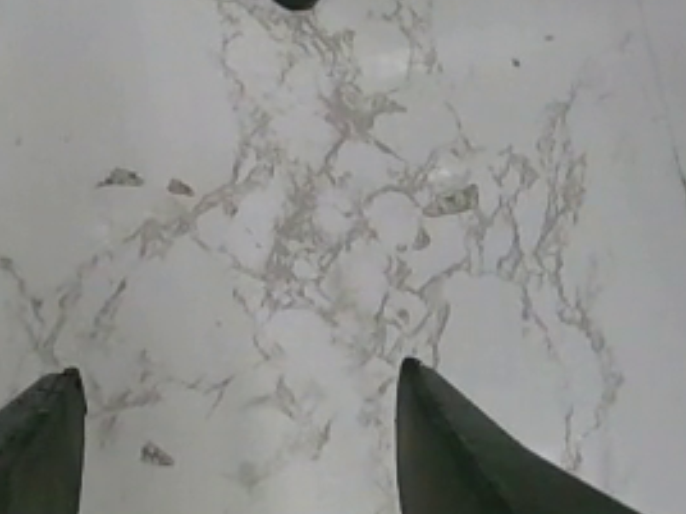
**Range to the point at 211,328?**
Around 329 mm.

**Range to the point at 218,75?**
Around 355 mm.

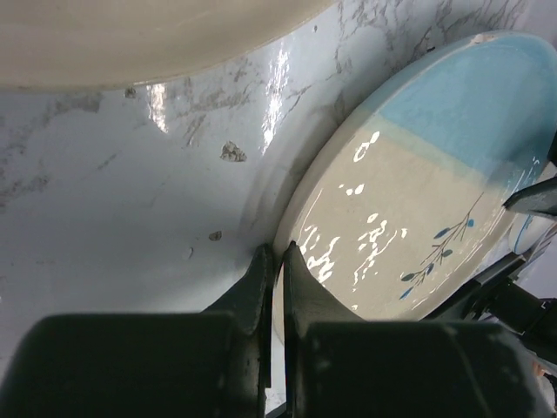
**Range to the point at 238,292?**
Around 91 mm.

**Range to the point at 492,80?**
Around 169 mm.

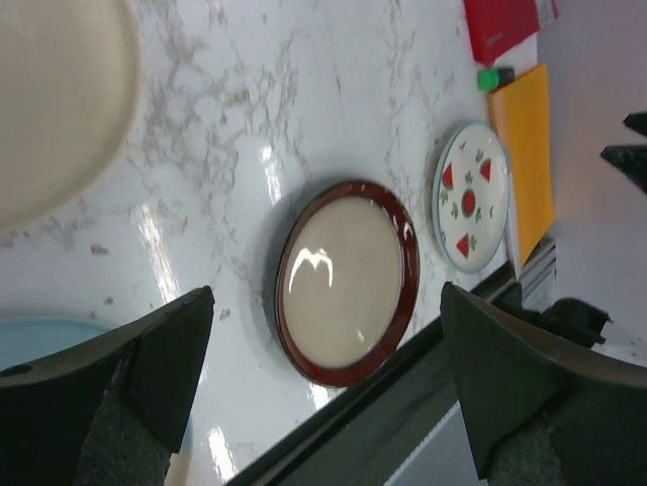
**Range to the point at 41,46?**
Around 217 mm.

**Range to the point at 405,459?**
Around 510 mm.

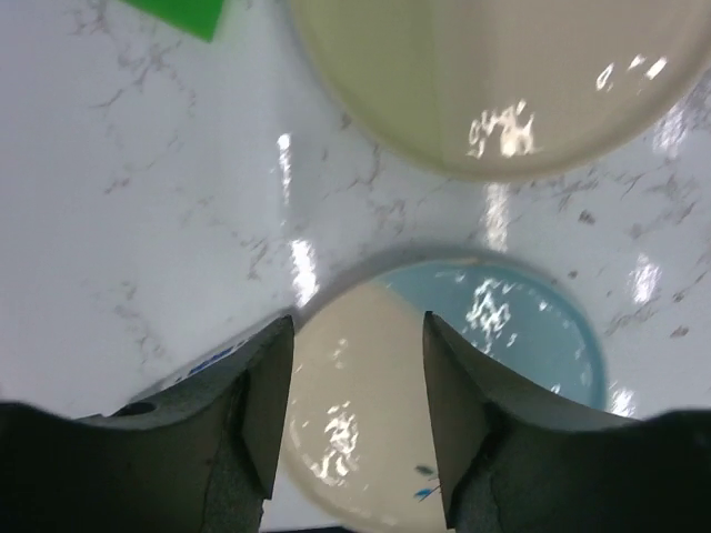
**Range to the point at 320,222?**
Around 233 mm.

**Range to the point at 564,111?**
Around 219 mm.

